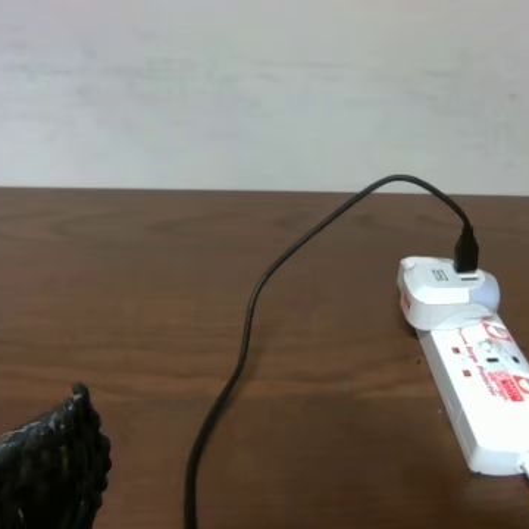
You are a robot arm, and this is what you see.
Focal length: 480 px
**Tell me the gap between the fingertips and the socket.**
roughly 230 millimeters

